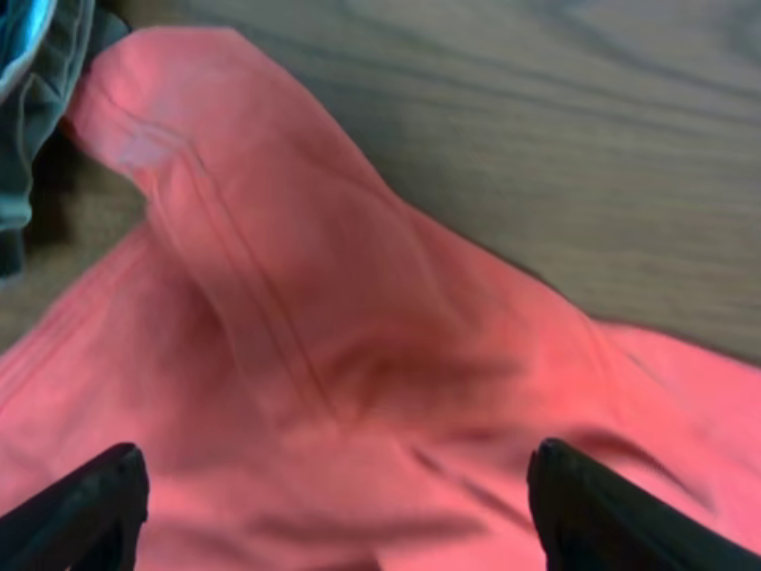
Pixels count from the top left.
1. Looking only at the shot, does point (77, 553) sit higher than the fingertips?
no
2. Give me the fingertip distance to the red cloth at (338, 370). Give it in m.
0.085 m
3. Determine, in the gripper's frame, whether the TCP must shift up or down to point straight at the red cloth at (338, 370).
down
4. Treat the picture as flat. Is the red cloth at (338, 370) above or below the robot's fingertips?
above
